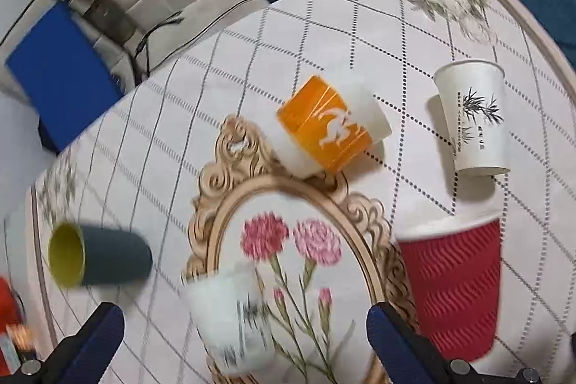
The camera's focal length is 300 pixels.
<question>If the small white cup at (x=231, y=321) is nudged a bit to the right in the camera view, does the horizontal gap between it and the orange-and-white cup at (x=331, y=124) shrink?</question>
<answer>yes</answer>
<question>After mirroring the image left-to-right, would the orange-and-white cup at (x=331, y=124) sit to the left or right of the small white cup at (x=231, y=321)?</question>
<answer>left</answer>
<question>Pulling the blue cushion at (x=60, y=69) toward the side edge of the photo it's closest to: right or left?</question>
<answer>left</answer>
